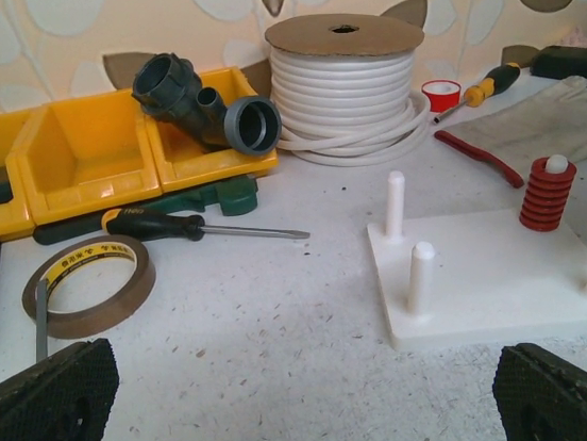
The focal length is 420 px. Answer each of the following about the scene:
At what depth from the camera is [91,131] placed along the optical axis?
20.95 inches

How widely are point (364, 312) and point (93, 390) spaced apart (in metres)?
0.243

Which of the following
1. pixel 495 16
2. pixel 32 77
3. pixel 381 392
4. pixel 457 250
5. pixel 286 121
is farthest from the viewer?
pixel 495 16

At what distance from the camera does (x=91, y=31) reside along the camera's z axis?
20.28 inches

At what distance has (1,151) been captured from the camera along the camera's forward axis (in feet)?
1.748

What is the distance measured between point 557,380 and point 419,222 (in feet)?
0.966

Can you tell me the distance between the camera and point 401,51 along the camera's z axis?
15.90 inches

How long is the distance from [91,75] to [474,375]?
550 millimetres

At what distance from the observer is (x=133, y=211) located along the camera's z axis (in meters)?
0.389

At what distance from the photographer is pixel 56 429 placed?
7.8 cm

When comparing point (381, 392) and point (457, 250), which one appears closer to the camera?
point (381, 392)

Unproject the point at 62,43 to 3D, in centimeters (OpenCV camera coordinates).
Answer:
(-28.6, -21.9, 51.6)

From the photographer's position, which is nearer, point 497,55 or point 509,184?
point 509,184

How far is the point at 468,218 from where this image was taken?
35.4 centimetres

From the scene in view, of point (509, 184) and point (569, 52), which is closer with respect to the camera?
point (509, 184)

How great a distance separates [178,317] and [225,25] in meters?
0.367

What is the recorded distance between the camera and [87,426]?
8.5 cm

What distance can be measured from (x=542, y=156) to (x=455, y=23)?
274mm

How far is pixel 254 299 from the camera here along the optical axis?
332mm

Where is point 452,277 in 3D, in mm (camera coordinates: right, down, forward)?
(119, 42, 306)

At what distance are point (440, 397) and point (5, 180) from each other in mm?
456

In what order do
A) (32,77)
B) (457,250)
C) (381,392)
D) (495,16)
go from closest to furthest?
(381,392) < (457,250) < (32,77) < (495,16)

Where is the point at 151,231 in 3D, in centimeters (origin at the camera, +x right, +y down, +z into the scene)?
(-12.9, 1.0, 38.3)
